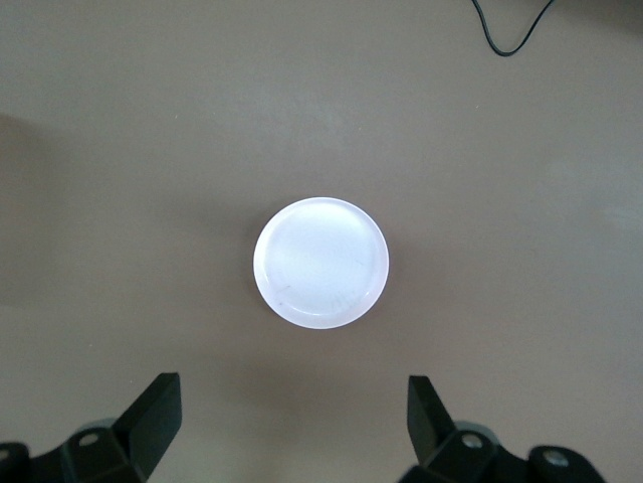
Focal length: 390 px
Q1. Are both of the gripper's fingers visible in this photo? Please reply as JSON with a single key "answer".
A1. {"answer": "yes"}

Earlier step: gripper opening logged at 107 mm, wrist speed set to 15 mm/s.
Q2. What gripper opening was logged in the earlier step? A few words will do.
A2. 107 mm

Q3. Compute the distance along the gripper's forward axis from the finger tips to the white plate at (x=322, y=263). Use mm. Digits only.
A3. 386

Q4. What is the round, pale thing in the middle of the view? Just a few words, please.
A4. A white plate

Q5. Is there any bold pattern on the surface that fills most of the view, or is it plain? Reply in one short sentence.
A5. It is plain, with a smooth greyish-beige finish and only faint specks and shadows.

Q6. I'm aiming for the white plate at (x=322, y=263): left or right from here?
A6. right

